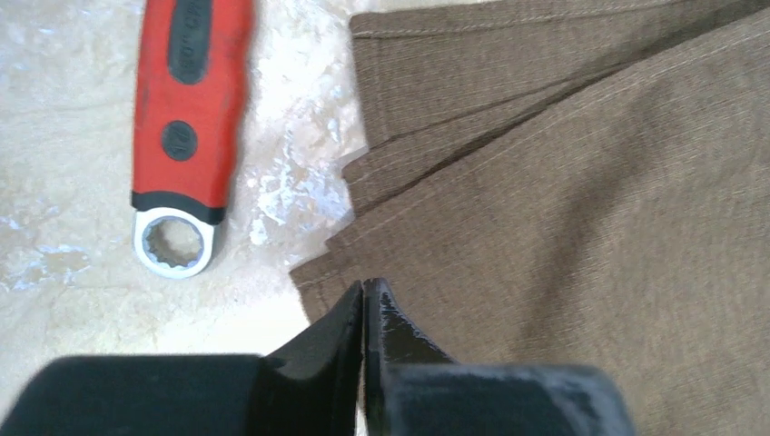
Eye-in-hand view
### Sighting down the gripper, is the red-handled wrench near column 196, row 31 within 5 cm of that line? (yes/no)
no

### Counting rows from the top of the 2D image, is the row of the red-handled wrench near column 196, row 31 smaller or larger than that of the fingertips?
The row number is smaller for the red-handled wrench near column 196, row 31.

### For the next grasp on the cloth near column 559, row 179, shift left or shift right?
The answer is right.

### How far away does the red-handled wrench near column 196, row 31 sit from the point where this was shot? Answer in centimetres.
Its depth is about 13.0 cm.

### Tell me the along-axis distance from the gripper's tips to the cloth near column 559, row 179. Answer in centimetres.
Looks like 5.2 cm.

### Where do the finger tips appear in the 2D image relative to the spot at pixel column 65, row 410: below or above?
In the 2D image, the finger tips are above the spot at pixel column 65, row 410.

